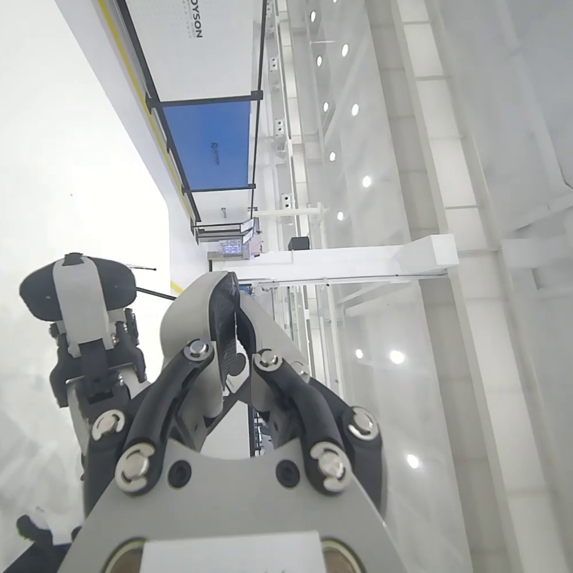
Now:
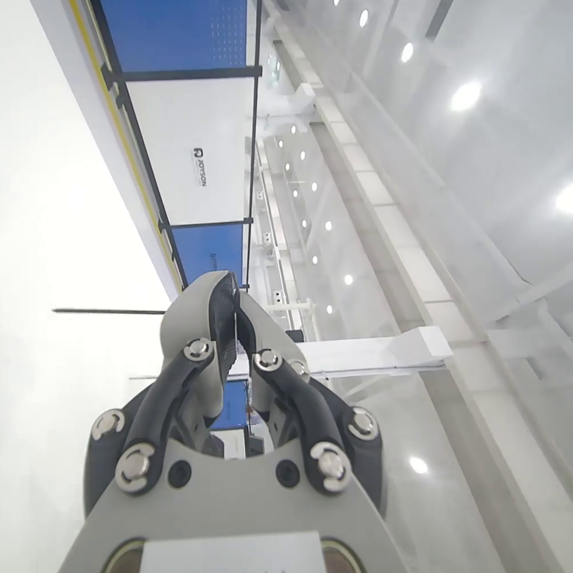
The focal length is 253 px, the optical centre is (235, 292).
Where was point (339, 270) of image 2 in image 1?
[358, 170]
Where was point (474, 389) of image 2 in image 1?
[471, 297]
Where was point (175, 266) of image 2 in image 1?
[171, 159]
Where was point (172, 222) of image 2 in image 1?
[162, 98]
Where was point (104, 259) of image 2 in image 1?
[36, 98]
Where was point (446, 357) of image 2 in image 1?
[451, 266]
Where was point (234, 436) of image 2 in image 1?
hidden
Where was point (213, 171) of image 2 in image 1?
[210, 14]
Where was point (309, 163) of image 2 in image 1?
[342, 10]
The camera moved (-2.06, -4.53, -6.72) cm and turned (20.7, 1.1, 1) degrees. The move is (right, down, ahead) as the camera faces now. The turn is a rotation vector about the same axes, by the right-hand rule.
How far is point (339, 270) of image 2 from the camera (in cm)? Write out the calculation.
Same point in image 1: (358, 170)
Lens distortion: small
Corrected for the turn = (358, 170) rotated by (-20.7, -1.1, -1) degrees = (339, 268)
Shift in y = 268 - 270 = -2 px, too small to triangulate
Estimated depth ~ 528.4 cm
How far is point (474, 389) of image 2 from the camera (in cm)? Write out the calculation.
Same point in image 1: (471, 297)
Lens distortion: small
Corrected for the turn = (471, 297) rotated by (-20.7, -1.1, -1) degrees = (480, 388)
Shift in x = 480 - 474 = 6 px, too small to triangulate
Estimated depth ~ 279.8 cm
